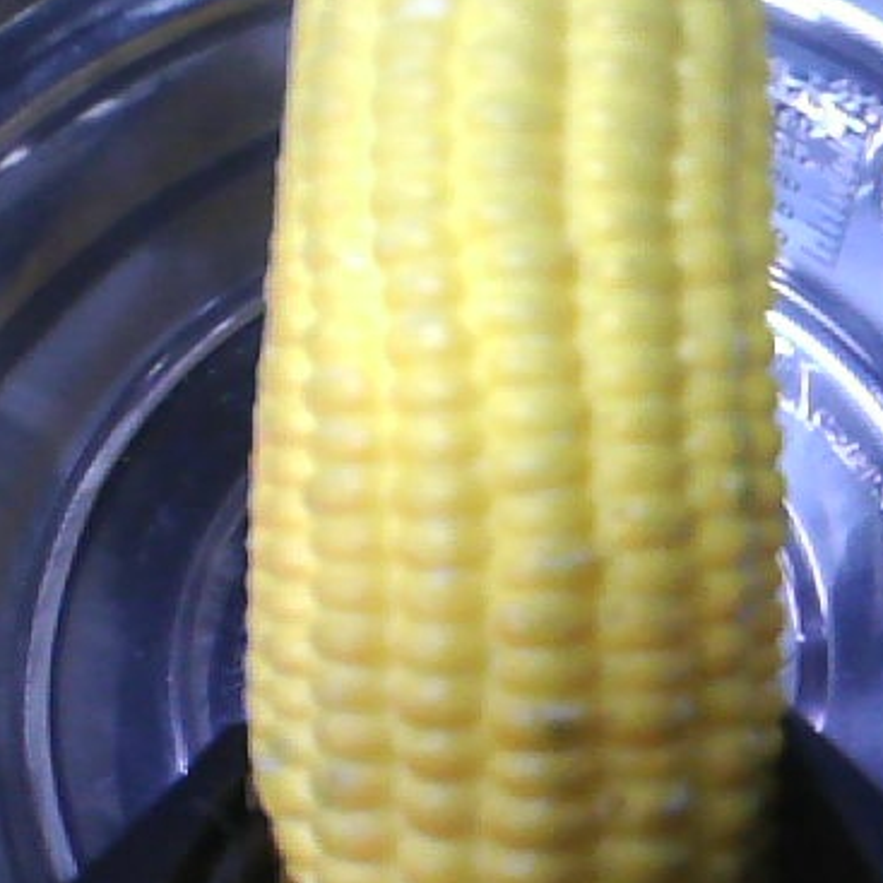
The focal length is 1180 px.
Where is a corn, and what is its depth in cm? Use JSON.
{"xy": [513, 701], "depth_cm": 8.4}
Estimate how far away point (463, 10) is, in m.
0.088
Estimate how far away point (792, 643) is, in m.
0.245
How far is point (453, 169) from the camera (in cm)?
8.6
